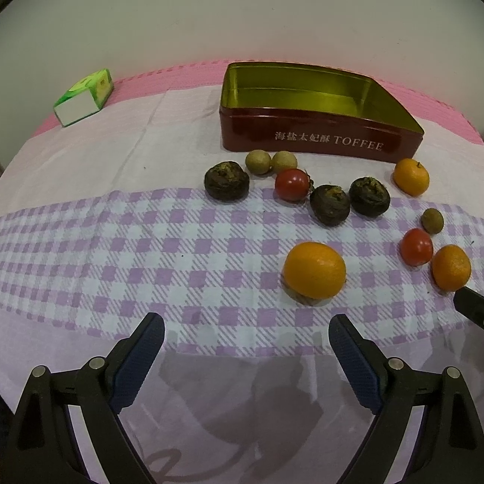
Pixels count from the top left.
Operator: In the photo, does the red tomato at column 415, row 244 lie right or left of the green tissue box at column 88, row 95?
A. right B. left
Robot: A
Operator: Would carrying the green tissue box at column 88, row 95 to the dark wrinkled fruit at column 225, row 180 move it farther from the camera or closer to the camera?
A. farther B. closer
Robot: B
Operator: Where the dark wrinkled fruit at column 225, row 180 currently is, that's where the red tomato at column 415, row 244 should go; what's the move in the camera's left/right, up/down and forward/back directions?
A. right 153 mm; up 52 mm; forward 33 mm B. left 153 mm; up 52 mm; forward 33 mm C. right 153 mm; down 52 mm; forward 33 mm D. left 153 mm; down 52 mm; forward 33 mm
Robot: B
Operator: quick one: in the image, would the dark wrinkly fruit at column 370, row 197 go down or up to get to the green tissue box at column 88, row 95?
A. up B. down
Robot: A
